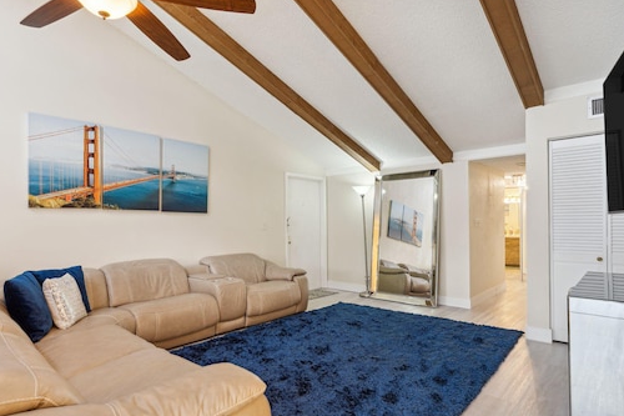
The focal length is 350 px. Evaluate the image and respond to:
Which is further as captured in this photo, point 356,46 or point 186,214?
point 186,214

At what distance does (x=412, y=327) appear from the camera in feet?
12.0

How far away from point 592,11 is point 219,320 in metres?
4.03

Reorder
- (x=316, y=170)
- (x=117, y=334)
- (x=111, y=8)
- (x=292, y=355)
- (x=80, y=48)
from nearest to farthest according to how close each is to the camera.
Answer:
(x=111, y=8), (x=117, y=334), (x=292, y=355), (x=80, y=48), (x=316, y=170)

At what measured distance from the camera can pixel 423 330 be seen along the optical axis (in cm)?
356

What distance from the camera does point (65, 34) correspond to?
3498 millimetres

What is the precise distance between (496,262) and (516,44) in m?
3.79

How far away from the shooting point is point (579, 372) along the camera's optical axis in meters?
1.47

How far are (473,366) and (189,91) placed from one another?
14.0 ft

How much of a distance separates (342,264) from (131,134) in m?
3.78

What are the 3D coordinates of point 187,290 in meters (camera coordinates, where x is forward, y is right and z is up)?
(3.76, -1.34, -0.90)

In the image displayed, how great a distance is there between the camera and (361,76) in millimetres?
3709

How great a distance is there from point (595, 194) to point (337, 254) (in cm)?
384

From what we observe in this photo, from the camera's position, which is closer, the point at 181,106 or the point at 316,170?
the point at 181,106

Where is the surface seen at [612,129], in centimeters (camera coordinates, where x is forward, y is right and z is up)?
(192, 169, 44)

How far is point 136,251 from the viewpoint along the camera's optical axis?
3873 mm

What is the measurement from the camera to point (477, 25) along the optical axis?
2811mm

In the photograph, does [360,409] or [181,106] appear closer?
[360,409]

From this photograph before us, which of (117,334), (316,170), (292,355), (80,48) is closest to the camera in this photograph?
(117,334)

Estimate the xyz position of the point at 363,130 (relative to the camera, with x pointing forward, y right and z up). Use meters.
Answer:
(4.76, 0.71, 1.05)

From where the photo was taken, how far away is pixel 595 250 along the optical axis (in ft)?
10.2

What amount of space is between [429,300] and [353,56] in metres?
3.30

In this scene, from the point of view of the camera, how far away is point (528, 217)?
11.4 feet
